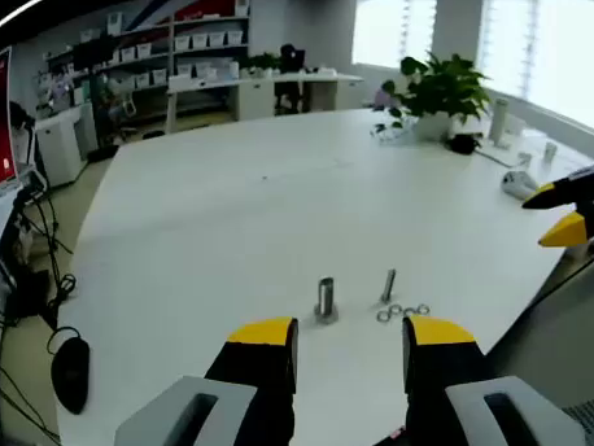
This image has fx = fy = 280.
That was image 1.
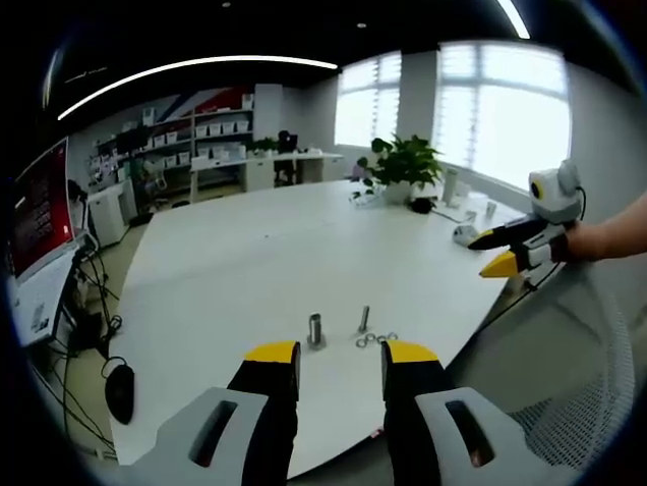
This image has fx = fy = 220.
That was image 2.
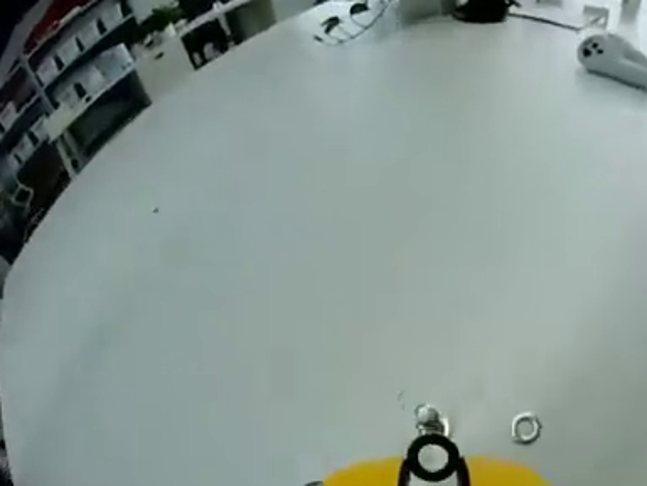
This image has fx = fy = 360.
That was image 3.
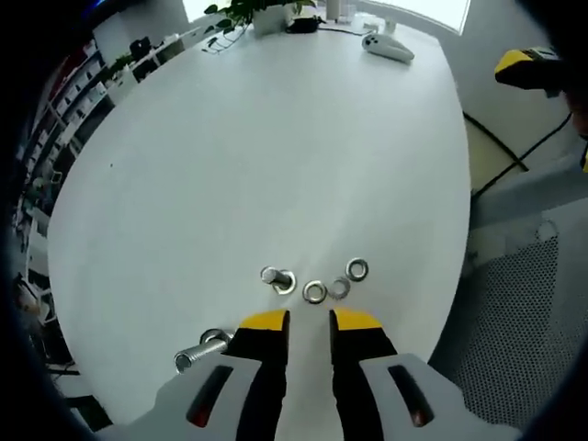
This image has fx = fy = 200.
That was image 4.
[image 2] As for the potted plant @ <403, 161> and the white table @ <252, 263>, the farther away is the potted plant.
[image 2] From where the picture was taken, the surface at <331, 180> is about 400 centimetres away.
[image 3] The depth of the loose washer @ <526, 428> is 17 centimetres.
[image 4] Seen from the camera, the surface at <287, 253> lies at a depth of 17 centimetres.
